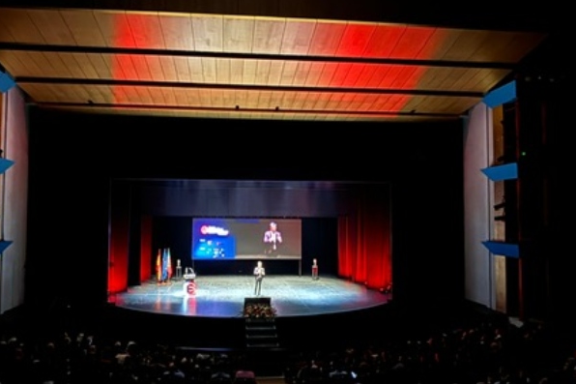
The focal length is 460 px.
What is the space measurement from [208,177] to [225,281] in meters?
6.67

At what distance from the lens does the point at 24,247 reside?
10.5 meters

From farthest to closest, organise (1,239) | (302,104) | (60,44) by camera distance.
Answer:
1. (302,104)
2. (1,239)
3. (60,44)

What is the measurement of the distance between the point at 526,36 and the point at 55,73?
318 inches

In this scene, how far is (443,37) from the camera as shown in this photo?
742 centimetres

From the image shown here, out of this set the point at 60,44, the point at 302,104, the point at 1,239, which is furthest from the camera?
the point at 302,104

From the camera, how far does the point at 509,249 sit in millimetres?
9286

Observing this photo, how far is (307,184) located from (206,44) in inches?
278

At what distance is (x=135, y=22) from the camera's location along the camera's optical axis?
6.78 m

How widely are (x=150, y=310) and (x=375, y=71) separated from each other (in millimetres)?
7284

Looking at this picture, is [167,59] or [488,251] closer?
[167,59]

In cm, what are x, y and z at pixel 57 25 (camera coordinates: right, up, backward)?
(-345, 249, -680)

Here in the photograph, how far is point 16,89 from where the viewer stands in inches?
382

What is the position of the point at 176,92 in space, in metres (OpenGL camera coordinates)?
(-2.37, 2.11, -9.77)

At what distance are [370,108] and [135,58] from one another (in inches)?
218

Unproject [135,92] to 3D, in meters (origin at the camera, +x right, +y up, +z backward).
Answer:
(-3.24, 2.12, -9.73)

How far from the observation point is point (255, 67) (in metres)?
8.48

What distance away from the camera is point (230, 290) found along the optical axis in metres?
14.7

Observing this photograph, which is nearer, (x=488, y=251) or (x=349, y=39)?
(x=349, y=39)

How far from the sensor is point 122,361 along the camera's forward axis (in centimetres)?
711

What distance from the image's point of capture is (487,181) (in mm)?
11012

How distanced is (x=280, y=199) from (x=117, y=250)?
544 cm

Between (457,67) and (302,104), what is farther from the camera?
(302,104)
